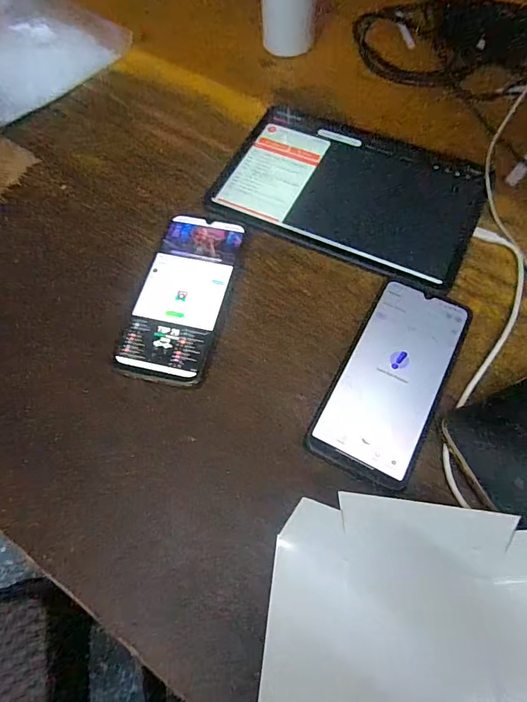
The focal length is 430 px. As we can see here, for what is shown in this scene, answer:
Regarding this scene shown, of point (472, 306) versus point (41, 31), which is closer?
point (472, 306)

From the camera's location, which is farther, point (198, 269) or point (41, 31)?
point (41, 31)

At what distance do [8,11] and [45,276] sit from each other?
41.6 centimetres

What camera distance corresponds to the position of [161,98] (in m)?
0.494

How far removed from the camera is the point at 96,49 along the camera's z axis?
531mm

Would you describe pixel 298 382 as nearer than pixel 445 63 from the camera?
Yes

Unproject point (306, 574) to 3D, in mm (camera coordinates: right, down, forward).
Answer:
(27, 143, 274)

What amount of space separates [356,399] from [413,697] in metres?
0.183

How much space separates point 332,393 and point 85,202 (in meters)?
0.319

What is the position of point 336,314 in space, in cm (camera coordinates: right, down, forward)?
(6.4, -3.2, 37.4)

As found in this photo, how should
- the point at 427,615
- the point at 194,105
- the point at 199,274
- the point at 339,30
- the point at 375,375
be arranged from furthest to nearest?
1. the point at 339,30
2. the point at 194,105
3. the point at 199,274
4. the point at 375,375
5. the point at 427,615

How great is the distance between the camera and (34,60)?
1.661 ft

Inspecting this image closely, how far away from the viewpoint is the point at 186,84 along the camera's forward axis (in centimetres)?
50.6

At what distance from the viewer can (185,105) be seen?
0.489 meters

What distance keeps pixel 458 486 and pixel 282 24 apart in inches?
21.18

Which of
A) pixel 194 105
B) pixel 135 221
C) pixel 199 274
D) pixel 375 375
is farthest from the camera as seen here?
pixel 194 105

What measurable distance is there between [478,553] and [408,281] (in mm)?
218

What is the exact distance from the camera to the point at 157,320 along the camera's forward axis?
36.6 centimetres

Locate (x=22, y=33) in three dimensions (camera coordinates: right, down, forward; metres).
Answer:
(-0.293, -0.386, 0.521)

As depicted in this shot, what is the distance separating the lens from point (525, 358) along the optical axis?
0.345 metres

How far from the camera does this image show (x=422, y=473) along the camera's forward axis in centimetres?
30.9

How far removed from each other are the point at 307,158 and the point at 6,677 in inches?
27.43

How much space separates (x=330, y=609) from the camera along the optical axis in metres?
0.267
